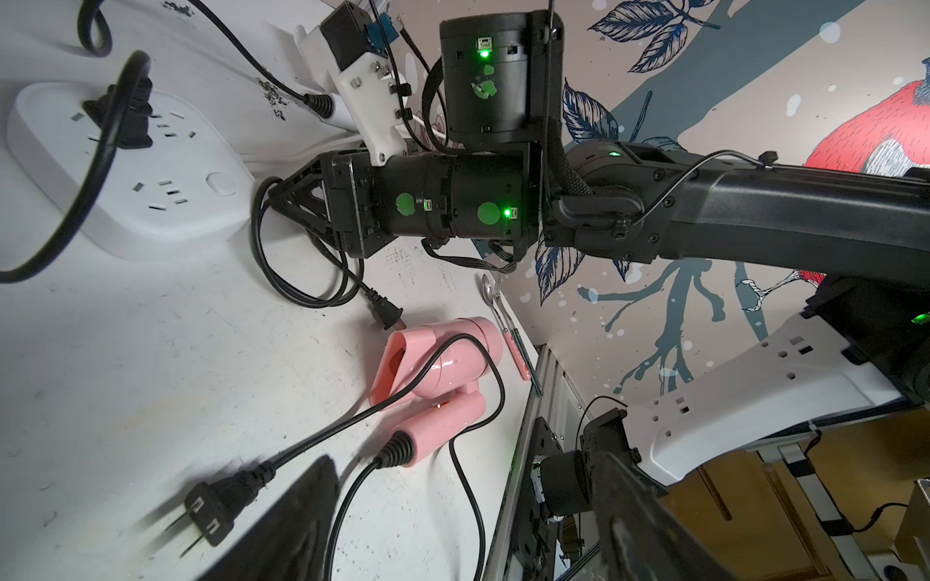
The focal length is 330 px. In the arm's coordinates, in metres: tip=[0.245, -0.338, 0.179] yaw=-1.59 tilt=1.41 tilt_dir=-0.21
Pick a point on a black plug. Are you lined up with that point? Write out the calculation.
Black plug: at (214, 503)
Going straight down, the gripper lands at: (209, 558)
Error right in the image ≈ -0.015 m
Error up in the image ≈ 0.016 m
Image right, in the arm's axes = (cos(yaw), sin(yaw)) = (cos(-1.59), sin(-1.59)) = (-0.019, -1.000)
Image up, in the arm's axes = (-sin(yaw), cos(yaw)) = (1.000, -0.019)
Move = error right · image right + error up · image up = -0.015 · (-0.019, -1.000) + 0.016 · (1.000, -0.019) = (0.016, 0.015) m
Target = tip + move = (0.245, -0.338) + (0.016, 0.015) = (0.261, -0.323) m
Distance to move = √(0.016² + 0.015²) = 0.022 m
Lined up (within 0.02 m)? 0.022 ≥ 0.02, so no
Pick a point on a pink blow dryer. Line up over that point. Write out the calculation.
Pink blow dryer: at (450, 380)
Going straight down, the gripper lands at: (209, 558)
Error right in the image ≈ 0.119 m
Error up in the image ≈ 0.136 m
Image right, in the arm's axes = (cos(yaw), sin(yaw)) = (cos(-1.59), sin(-1.59)) = (-0.019, -1.000)
Image up, in the arm's axes = (-sin(yaw), cos(yaw)) = (1.000, -0.019)
Move = error right · image right + error up · image up = 0.119 · (-0.019, -1.000) + 0.136 · (1.000, -0.019) = (0.134, -0.122) m
Target = tip + move = (0.245, -0.338) + (0.134, -0.122) = (0.379, -0.460) m
Distance to move = √(0.134² + (-0.122)²) = 0.181 m
Already lined up (within 0.02 m)? 0.181 ≥ 0.02, so no
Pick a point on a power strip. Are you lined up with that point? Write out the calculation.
Power strip: at (172, 202)
Going straight down, the gripper lands at: (209, 558)
Error right in the image ≈ -0.116 m
Error up in the image ≈ 0.139 m
Image right, in the arm's axes = (cos(yaw), sin(yaw)) = (cos(-1.59), sin(-1.59)) = (-0.019, -1.000)
Image up, in the arm's axes = (-sin(yaw), cos(yaw)) = (1.000, -0.019)
Move = error right · image right + error up · image up = -0.116 · (-0.019, -1.000) + 0.139 · (1.000, -0.019) = (0.141, 0.113) m
Target = tip + move = (0.245, -0.338) + (0.141, 0.113) = (0.386, -0.225) m
Distance to move = √(0.141² + 0.113²) = 0.181 m
Lined up (within 0.02 m)? 0.181 ≥ 0.02, so no
